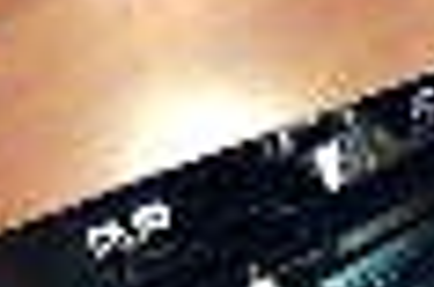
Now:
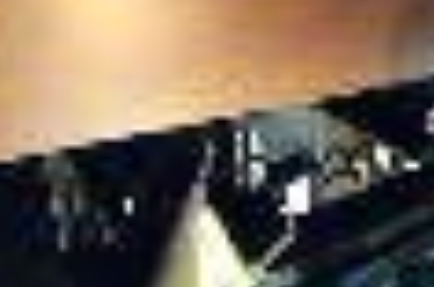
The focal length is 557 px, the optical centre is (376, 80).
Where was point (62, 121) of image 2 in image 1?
moved
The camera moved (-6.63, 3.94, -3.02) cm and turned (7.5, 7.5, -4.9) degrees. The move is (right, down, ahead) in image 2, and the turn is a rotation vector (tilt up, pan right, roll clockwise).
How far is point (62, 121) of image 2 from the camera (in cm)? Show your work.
Same point in image 1: it moved, so can't triangulate
Depth by eye ~ 15.5 cm
